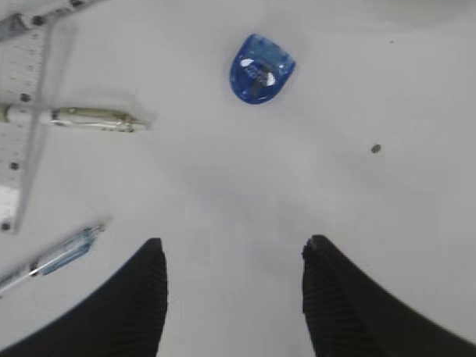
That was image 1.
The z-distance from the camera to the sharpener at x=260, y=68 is 10 inches.
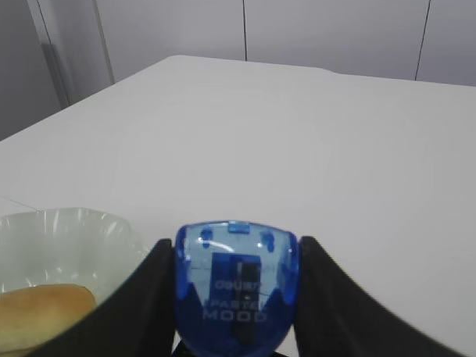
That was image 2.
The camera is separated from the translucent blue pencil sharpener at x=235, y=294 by 4 inches.
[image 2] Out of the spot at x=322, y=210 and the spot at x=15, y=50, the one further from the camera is the spot at x=15, y=50.
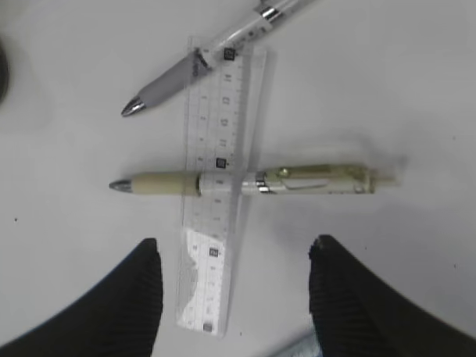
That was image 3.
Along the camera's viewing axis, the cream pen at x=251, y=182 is 8 inches out.
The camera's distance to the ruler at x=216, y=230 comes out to 8 inches.
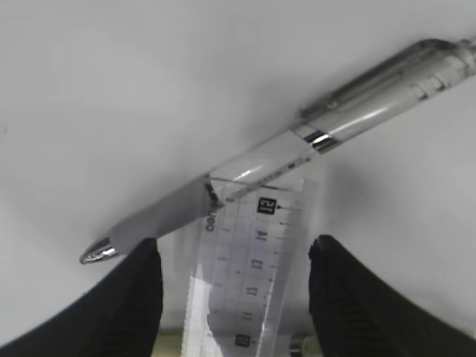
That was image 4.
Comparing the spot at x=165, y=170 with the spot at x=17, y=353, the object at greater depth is the spot at x=165, y=170.
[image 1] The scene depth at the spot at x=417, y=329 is 3 inches.
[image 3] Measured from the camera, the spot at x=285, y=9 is 7 inches away.
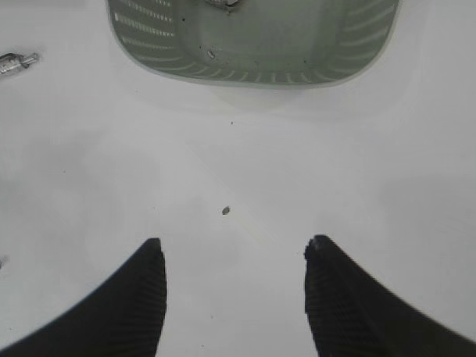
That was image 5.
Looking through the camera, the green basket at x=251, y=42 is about 11 inches away.
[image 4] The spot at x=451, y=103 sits 5 inches from the camera.
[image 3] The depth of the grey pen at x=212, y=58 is 7 inches.
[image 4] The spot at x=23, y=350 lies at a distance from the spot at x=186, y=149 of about 3 inches.
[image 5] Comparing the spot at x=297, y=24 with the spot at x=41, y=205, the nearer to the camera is the spot at x=297, y=24.
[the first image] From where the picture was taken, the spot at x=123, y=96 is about 11 inches away.
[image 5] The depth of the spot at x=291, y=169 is 12 inches.
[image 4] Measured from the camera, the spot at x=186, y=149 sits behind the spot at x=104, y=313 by 2 inches.
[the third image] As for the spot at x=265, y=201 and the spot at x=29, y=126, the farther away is the spot at x=29, y=126.
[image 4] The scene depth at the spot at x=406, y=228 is 5 inches.
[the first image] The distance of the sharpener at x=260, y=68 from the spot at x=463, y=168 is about 6 inches.
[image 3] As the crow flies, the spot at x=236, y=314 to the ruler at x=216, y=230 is 2 inches.
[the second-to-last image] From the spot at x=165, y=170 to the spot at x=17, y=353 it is 3 inches.
